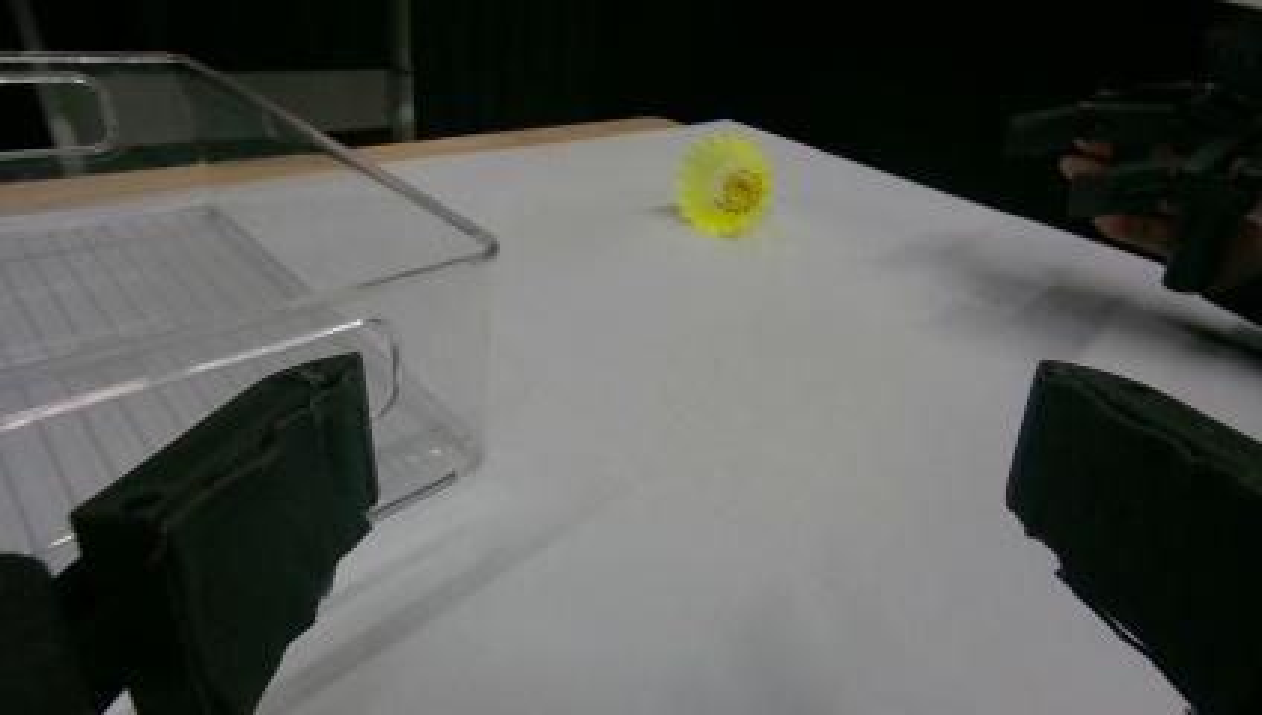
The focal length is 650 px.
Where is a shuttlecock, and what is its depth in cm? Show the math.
Pixel: (724, 186)
Endpoints: (707, 229), (738, 136)
Size in the image = sqrt((738 - 707)**2 + (229 - 136)**2) = 98 px
Real size ~ 6.3 cm
Depth = focal length * real size / size in the image = 650 * 6.3 / 98 = 41.8 cm
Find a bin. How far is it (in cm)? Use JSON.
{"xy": [191, 299], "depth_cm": 26.1}
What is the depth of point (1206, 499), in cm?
6.2
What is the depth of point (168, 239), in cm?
29.7
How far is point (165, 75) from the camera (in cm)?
31.6
